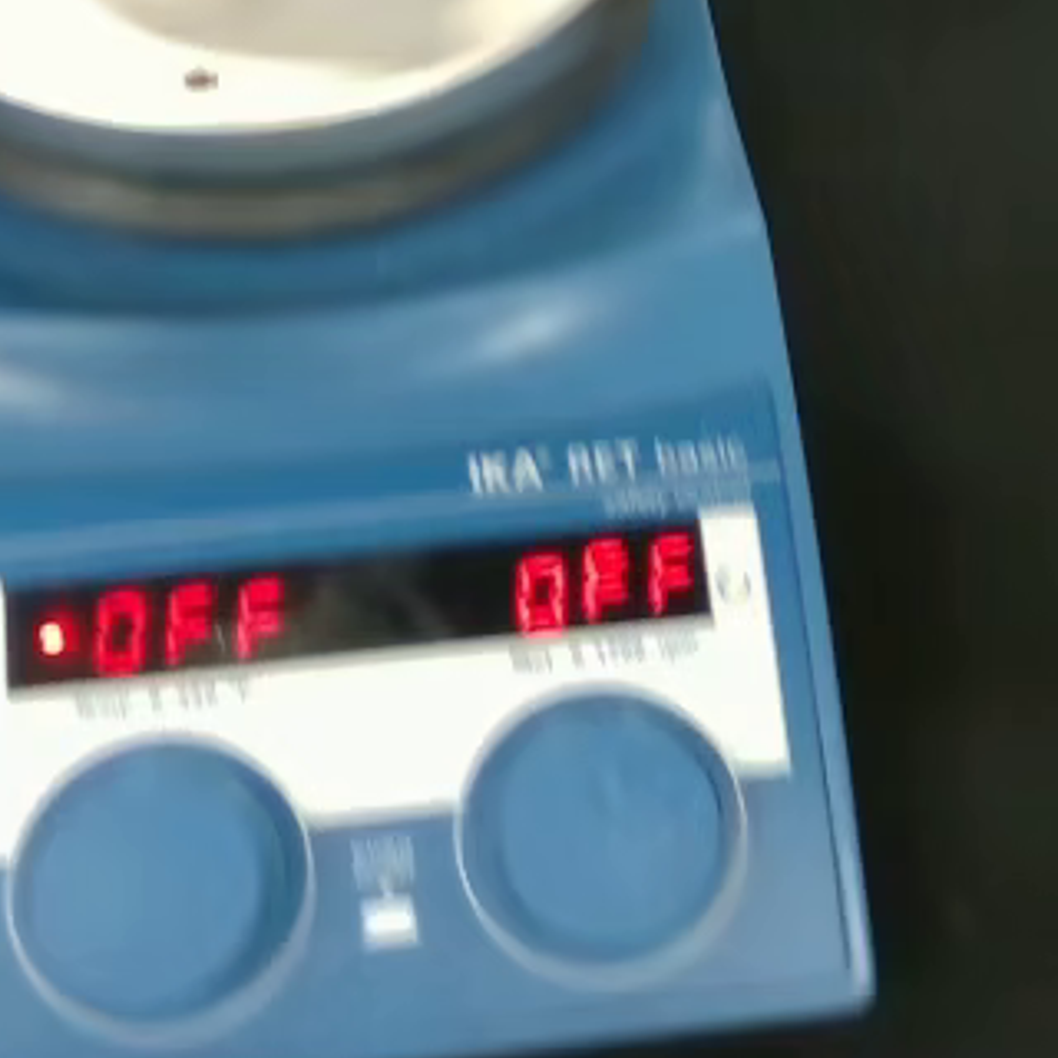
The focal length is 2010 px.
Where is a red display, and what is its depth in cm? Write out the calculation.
Position in the image: (613, 576)
Endpoints: (10, 639), (698, 573)
Size in the image = √((698 - 10)² + (639 - 573)²) = 691 px
Real size ≈ 10.1 cm
Depth = focal length · real size / size in the image = 2010 · 10.1 / 691 = 29.4 cm
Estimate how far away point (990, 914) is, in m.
0.325
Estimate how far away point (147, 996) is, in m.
0.272
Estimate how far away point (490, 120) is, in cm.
31.9
